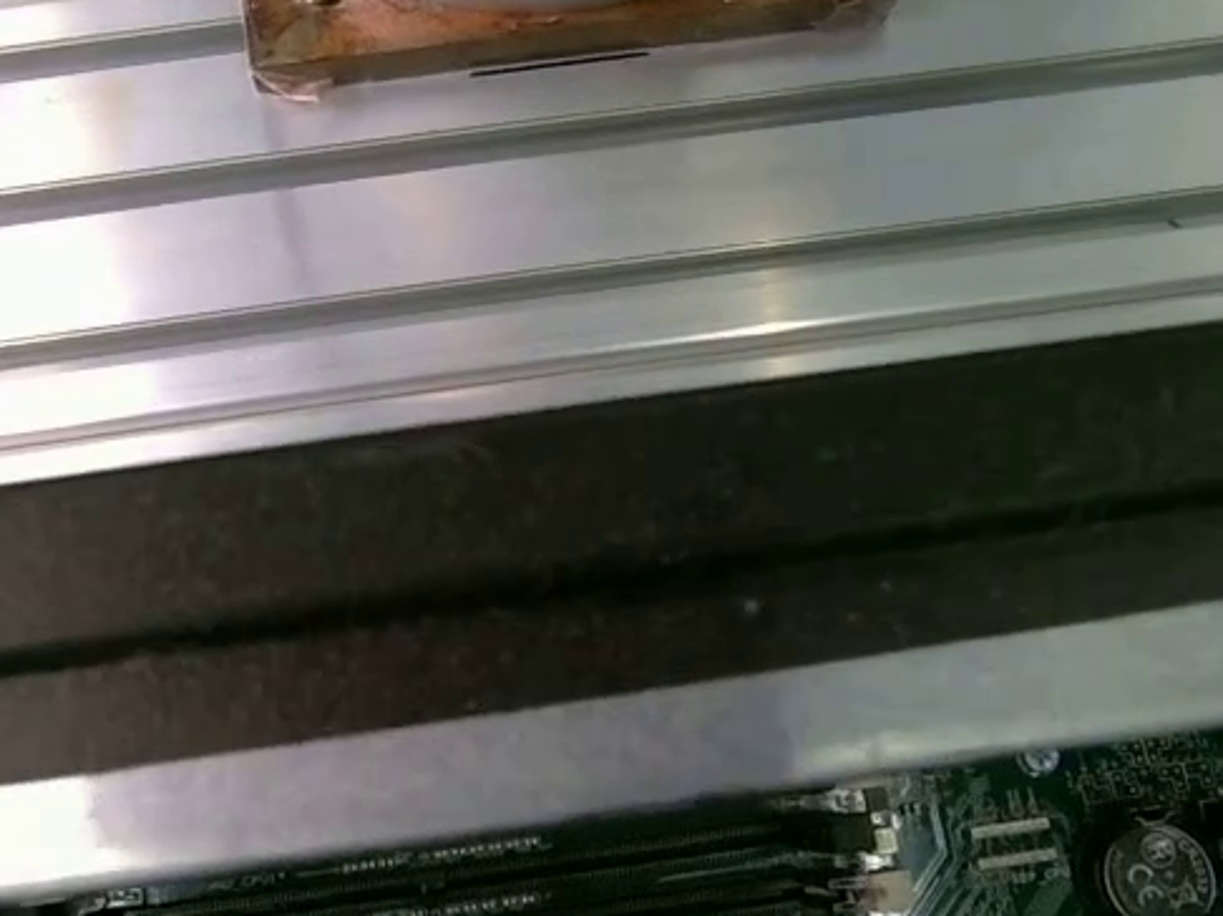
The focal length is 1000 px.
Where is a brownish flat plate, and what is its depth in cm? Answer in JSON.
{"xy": [562, 28], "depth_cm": 23.9}
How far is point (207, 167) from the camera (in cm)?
24.2
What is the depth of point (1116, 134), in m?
0.241
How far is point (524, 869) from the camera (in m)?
0.184
